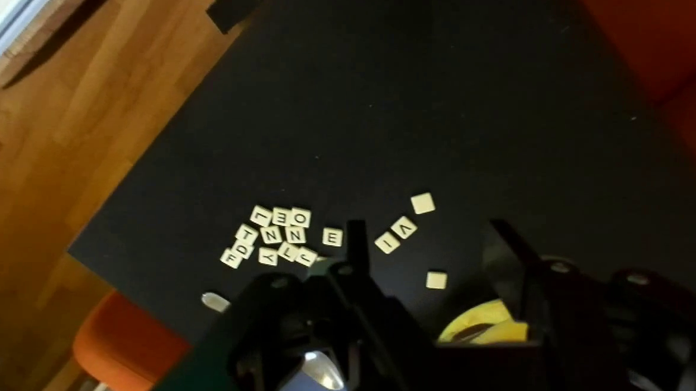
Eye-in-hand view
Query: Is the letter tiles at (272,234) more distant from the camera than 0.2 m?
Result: yep
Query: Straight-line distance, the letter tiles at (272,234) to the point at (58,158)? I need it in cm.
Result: 137.7 cm
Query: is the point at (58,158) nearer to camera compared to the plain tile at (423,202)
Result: nope
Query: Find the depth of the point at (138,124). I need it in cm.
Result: 140.2 cm
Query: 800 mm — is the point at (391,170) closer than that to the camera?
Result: yep
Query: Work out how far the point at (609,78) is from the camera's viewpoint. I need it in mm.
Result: 360 mm
